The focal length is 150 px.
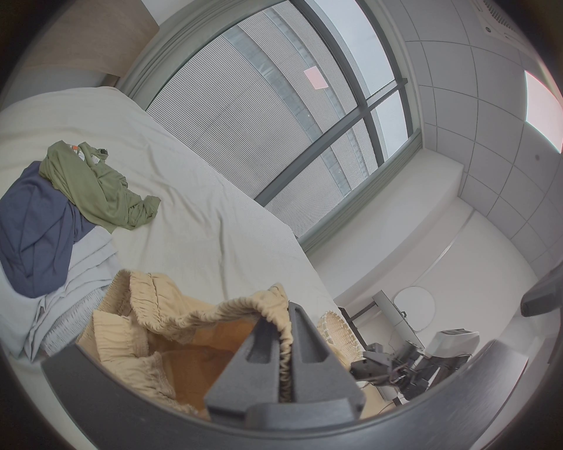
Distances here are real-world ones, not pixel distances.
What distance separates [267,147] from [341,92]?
105.2cm

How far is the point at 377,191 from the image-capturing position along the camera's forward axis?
200.0cm

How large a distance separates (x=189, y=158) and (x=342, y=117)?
1642 millimetres

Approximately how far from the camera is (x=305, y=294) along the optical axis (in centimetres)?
72.3

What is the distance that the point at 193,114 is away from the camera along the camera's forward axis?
983mm

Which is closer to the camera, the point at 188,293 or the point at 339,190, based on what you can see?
the point at 188,293

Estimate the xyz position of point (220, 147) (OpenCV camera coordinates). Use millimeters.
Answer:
(-556, -720, 1247)

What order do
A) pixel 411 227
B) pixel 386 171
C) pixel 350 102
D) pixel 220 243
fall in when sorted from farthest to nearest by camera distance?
pixel 386 171 → pixel 411 227 → pixel 350 102 → pixel 220 243

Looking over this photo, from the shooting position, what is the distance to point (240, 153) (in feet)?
4.417

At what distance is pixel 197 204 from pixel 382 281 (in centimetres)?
267.1

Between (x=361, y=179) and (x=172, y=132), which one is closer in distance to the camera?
(x=172, y=132)

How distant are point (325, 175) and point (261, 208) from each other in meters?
0.923

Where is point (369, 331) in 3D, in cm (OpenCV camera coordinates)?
(135.9, 162.7, 183.2)

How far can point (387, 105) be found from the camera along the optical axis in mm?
1425

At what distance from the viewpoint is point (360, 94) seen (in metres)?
1.243

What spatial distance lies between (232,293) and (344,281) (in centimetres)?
179.1

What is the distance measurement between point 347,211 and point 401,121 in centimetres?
170.2

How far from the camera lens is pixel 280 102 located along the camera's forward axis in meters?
1.170

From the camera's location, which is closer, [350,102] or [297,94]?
[297,94]

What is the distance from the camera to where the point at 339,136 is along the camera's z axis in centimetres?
142.7

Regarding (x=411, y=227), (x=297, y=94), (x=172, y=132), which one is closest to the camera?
(x=172, y=132)

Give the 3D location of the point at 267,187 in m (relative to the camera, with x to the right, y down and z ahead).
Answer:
(-0.158, -0.426, 1.664)

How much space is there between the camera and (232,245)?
549 mm
